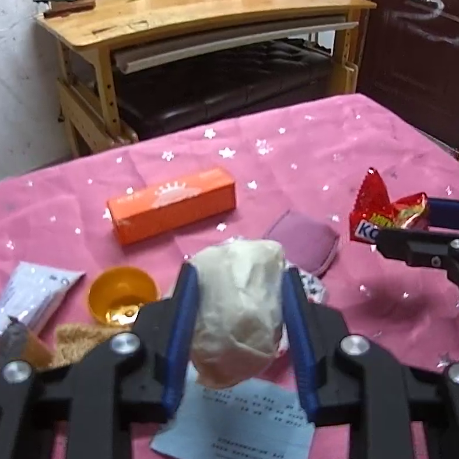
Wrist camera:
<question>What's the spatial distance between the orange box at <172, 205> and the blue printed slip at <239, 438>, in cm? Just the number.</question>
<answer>15.6</answer>
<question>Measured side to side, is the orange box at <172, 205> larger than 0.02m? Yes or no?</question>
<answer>Yes</answer>
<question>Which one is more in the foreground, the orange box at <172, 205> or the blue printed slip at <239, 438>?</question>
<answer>blue printed slip</answer>
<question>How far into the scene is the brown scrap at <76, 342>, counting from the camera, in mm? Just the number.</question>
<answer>157</answer>
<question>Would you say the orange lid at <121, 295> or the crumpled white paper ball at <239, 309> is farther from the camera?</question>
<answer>orange lid</answer>
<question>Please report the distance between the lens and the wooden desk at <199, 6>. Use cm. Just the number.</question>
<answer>92.2</answer>
